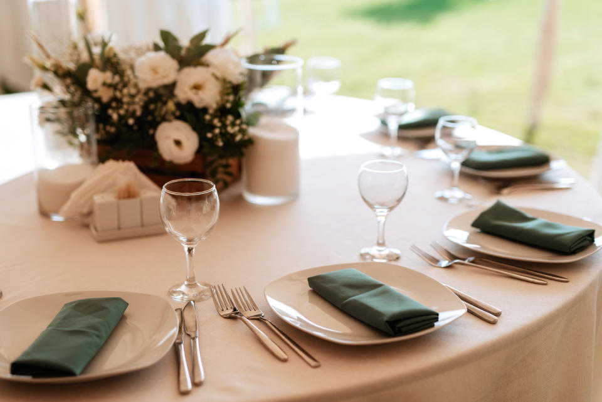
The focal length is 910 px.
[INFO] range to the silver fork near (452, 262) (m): 1.32
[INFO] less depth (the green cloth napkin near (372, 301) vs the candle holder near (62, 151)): green cloth napkin
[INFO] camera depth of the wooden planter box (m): 1.60
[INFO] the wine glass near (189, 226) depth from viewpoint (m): 1.18
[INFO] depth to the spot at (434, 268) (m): 1.32
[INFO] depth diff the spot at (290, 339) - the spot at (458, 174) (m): -0.50
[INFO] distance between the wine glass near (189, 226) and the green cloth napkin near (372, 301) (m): 0.26
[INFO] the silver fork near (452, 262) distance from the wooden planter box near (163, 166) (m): 0.56
